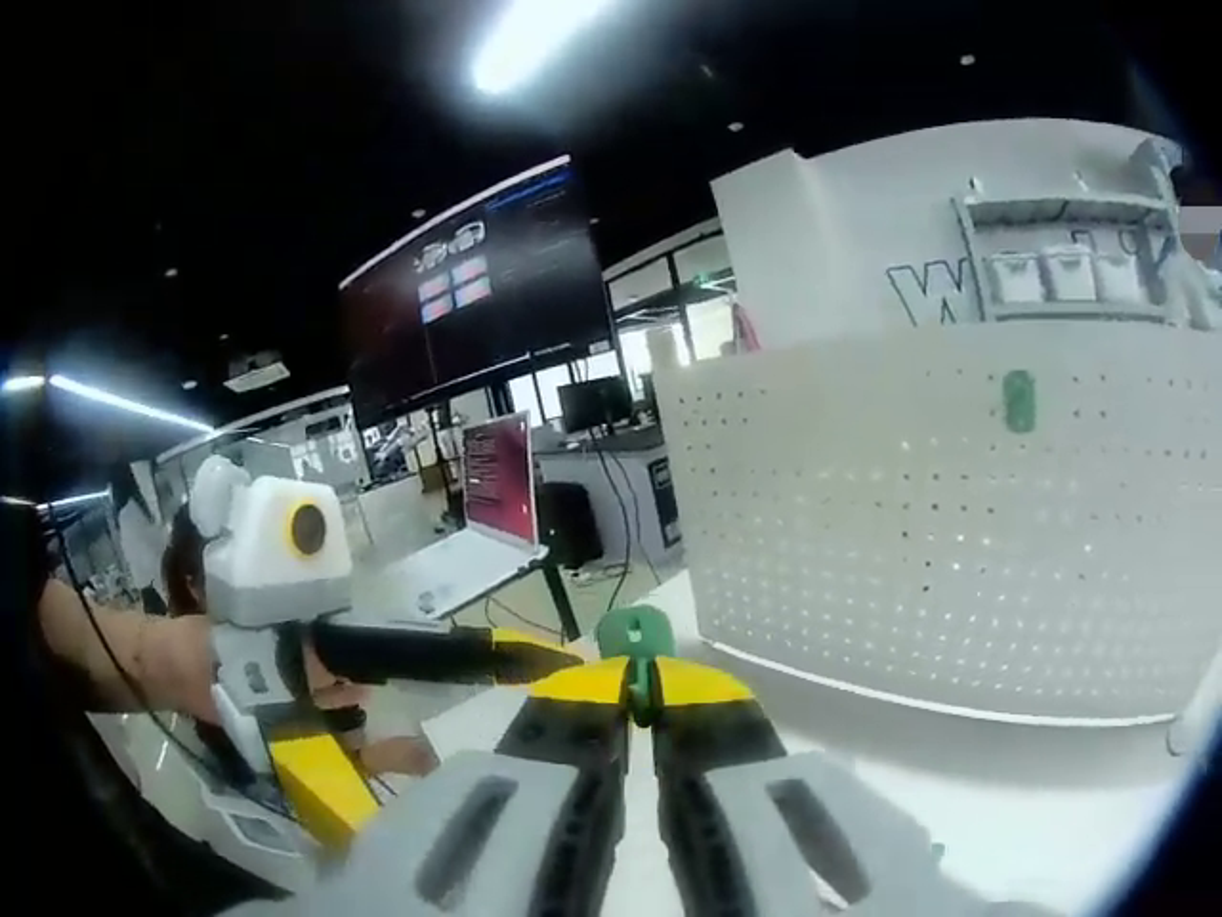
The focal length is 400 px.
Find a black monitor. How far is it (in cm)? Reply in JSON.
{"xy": [600, 402], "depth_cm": 300.7}
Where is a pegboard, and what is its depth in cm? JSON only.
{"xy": [902, 549], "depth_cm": 29.0}
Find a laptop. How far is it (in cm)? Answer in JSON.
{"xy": [455, 572], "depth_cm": 68.2}
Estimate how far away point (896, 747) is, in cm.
25.9
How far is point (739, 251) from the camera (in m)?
2.570
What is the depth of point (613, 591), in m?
2.327
